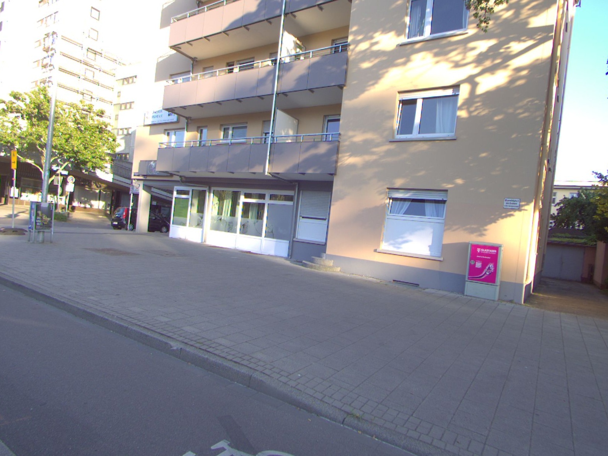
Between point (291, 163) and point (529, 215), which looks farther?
point (291, 163)

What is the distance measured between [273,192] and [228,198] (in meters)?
3.15

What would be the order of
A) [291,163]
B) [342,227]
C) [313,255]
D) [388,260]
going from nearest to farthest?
[388,260] < [342,227] < [291,163] < [313,255]

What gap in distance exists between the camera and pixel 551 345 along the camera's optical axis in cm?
583

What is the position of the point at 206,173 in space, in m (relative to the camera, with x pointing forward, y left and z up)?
(16.10, 4.17, 2.23)

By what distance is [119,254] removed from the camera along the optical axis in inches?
435

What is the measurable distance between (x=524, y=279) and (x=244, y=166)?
982 centimetres

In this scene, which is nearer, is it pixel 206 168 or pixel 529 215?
pixel 529 215

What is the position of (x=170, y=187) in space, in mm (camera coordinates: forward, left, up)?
(20283, 7175, 2078)

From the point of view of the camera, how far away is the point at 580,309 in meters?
9.69

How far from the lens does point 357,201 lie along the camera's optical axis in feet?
38.2

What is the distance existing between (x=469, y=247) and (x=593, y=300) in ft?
21.5

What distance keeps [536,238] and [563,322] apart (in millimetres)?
2645

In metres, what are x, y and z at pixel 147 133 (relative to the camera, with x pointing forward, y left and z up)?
(20.57, 8.48, 4.95)

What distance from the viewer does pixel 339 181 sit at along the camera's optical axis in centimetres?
1206

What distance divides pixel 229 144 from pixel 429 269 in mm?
10610

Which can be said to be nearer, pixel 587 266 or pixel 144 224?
pixel 144 224

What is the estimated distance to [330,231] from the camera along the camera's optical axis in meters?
13.8

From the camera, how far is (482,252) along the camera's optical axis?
9.22 m

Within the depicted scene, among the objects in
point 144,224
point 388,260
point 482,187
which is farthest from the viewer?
point 144,224

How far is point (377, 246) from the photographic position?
11202 mm

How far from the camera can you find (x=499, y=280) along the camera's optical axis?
8984 millimetres

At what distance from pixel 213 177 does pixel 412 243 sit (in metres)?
10.0
